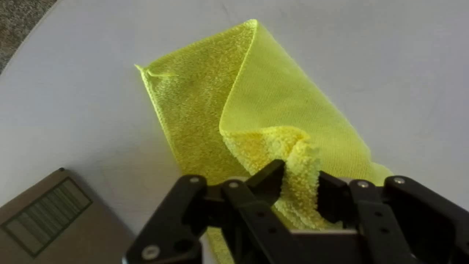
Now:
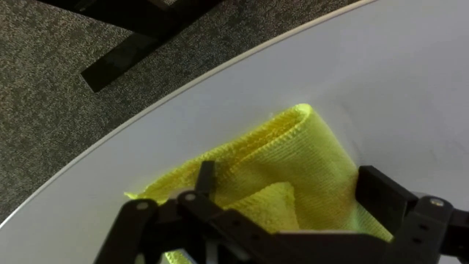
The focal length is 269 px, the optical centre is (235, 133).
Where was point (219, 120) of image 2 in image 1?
out of view
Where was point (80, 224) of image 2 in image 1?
[47, 77]
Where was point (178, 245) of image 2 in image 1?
on the gripper
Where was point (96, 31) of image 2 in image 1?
out of view
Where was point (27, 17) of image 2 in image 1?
out of view
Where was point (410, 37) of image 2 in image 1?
out of view
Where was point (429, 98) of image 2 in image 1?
out of view
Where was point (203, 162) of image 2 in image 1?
on the gripper
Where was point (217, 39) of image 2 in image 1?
out of view
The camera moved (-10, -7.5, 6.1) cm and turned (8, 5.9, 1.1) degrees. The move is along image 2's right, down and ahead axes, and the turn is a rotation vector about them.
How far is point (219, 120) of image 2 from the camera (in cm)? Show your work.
Match in image 1: out of view, so can't triangulate
Depth by eye ≈ 15.5 cm
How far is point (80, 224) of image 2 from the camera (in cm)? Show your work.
Match in image 1: (47, 77)
Lens distortion: small
With the camera's turn undone = (47, 77) rotated by (-8, -5.9, -1.1) degrees = (6, 116)
Shift in y = 116 − 224 = -108 px
Pixels from centre = 116 − 133 = -17 px
Depth = (focal length × move down − pixels from centre × move ahead) ÷ shift = (269 × (-7.5) − (-17) × 6.1) ÷ (-108) = (-2017.5 − (-103.7)) ÷ (-108) = -1913.8 ÷ (-108) = 17.7 cm
